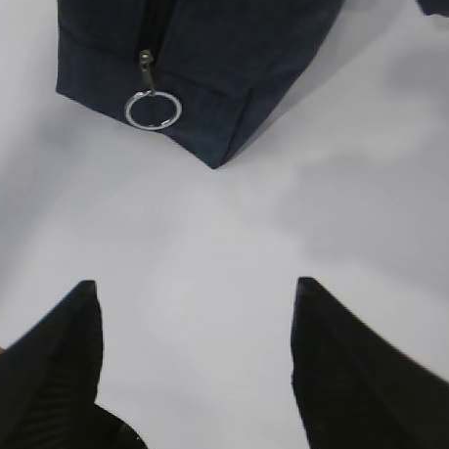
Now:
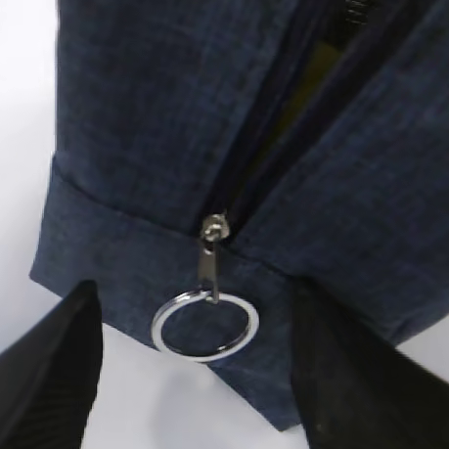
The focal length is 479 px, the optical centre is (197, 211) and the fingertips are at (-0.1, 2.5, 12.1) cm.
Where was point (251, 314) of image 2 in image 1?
[175, 101]
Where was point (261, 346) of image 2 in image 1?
[186, 119]
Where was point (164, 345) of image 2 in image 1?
[133, 121]
